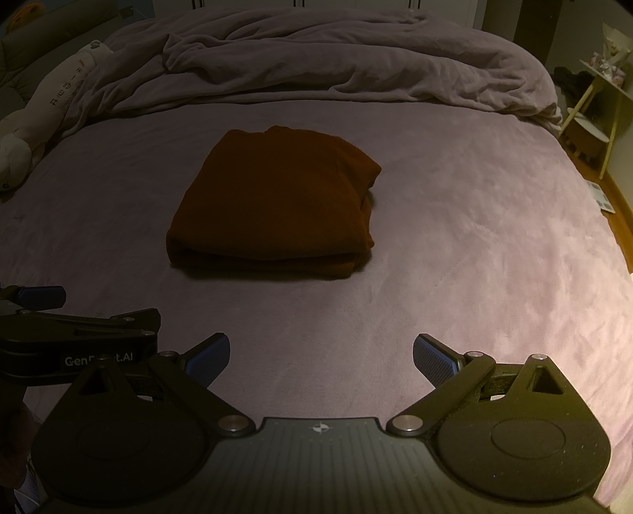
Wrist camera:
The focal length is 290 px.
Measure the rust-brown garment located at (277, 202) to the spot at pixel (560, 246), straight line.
Approx. 40.9 cm

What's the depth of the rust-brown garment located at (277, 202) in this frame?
Approx. 30.1 cm

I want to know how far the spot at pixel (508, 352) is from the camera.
Approx. 25.6 cm

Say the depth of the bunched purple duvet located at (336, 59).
Approx. 52.5 cm

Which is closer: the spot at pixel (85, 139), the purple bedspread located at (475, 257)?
The purple bedspread located at (475, 257)

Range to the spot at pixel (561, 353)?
Approx. 24.6 cm

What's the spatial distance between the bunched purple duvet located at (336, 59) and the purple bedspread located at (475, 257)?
Approx. 50.6 cm

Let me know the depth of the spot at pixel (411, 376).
Approx. 24.8 cm

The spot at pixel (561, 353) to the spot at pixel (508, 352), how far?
Approx. 8.2 cm

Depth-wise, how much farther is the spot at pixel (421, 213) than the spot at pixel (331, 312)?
Approx. 8.1 cm

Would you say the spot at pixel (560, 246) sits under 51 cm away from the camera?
Yep

